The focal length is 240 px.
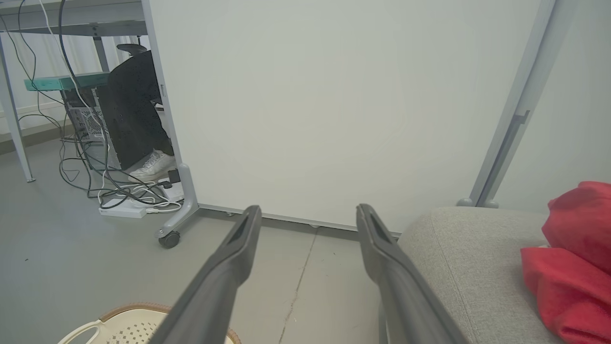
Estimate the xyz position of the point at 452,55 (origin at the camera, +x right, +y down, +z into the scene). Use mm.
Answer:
(354, -276, 548)

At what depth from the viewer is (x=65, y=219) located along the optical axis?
899 mm

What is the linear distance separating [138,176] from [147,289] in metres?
0.751

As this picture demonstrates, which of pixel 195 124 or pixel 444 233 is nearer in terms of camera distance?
pixel 444 233

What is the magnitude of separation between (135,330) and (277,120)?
58.4 centimetres

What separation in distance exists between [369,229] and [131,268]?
0.864m

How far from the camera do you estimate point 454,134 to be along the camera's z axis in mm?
628

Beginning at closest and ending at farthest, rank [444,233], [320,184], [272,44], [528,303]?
1. [528,303]
2. [444,233]
3. [272,44]
4. [320,184]

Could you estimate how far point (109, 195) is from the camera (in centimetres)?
104.3

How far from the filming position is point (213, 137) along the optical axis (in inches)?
30.09

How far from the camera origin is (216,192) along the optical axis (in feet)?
2.843

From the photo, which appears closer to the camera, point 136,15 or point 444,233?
point 444,233

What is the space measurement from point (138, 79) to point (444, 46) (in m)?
1.211

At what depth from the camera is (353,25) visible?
0.552 m

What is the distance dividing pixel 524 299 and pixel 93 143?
1.680 m

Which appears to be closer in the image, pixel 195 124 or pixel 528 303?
pixel 528 303

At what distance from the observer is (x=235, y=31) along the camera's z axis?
605 mm

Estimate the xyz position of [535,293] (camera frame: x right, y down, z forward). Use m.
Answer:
(0.253, 0.133, 0.242)

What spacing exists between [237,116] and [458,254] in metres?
0.641

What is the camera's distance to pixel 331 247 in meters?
0.809

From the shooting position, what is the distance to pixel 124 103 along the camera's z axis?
1.069m

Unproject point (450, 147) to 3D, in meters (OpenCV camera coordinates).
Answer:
(0.407, -0.066, 0.645)

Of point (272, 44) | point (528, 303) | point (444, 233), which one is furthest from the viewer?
point (272, 44)
